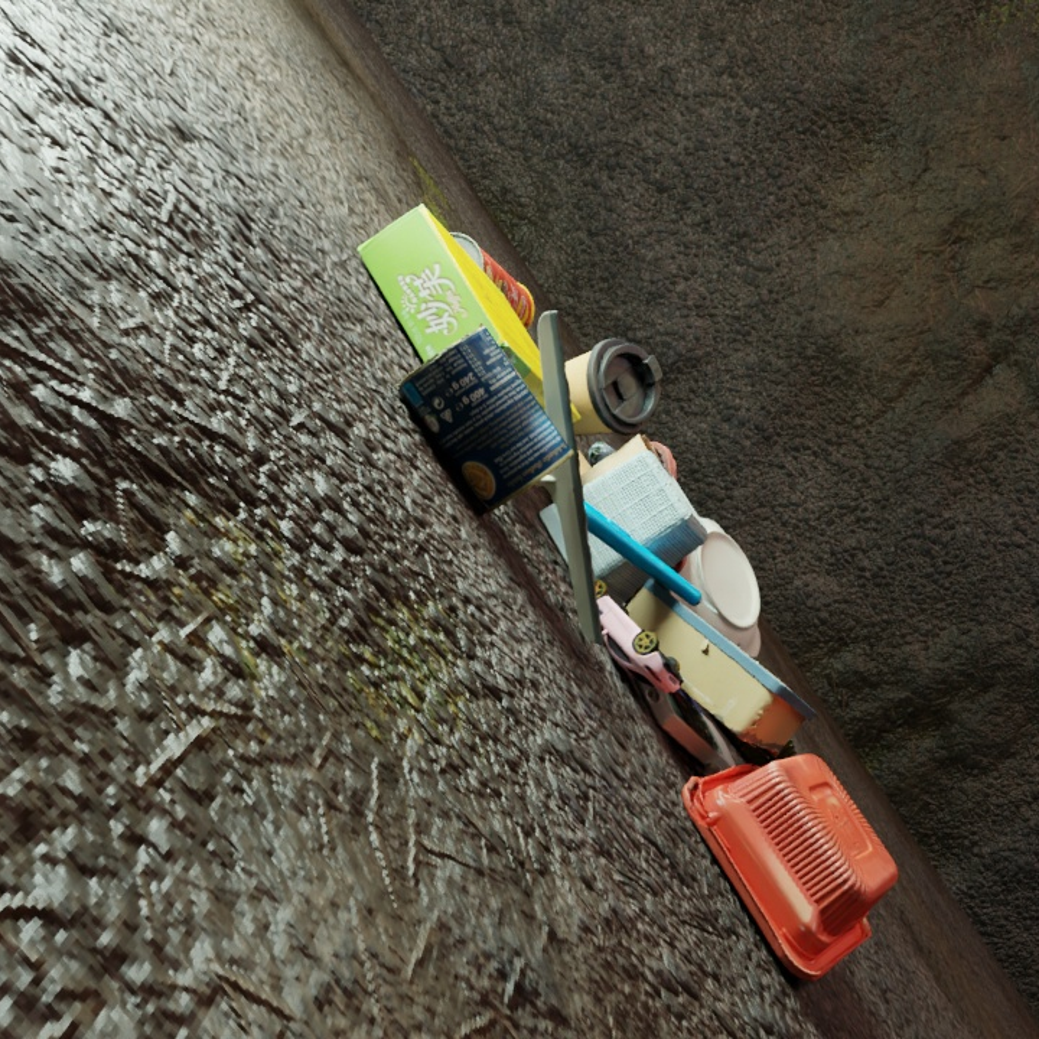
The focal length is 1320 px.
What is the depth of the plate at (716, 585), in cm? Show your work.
Edges: (699, 519), (756, 657)
True size across the line of sight ≈ 15.8 cm
Size in the image = √((756 - 699)² + (657 - 519)²) = 149 px
Depth = focal length × true size / size in the image = 1320 × 15.8 / 149 = 140.0 cm
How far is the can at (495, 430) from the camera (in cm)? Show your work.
Edges: (438, 356), (525, 485)
True size across the line of sight ≈ 10.9 cm
Size in the image = √((525 - 438)² + (485 - 356)²) = 156 px
Depth = focal length × true size / size in the image = 1320 × 10.9 / 156 = 92.2 cm
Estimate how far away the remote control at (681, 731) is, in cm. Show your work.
Edges: (638, 681), (731, 767)
True size across the line of sight ≈ 10.6 cm
Size in the image = √((731 - 638)² + (767 - 681)²) = 127 px
Depth = focal length × true size / size in the image = 1320 × 10.6 / 127 = 110.2 cm
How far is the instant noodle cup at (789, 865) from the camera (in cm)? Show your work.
Edges: (693, 777), (819, 977)
True size across the line of sight ≈ 17.7 cm
Size in the image = √((819 - 693)² + (977 - 777)²) = 236 px
Depth = focal length × true size / size in the image = 1320 × 17.7 / 236 = 99.0 cm
